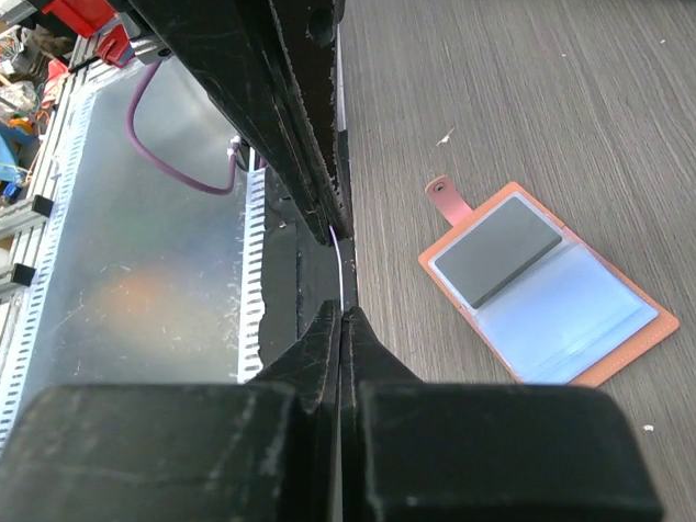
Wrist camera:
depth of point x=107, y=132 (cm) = 68
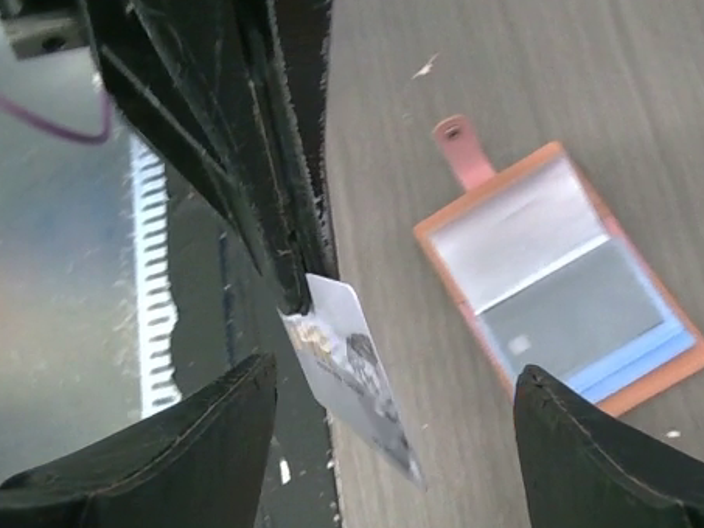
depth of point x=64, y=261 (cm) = 47
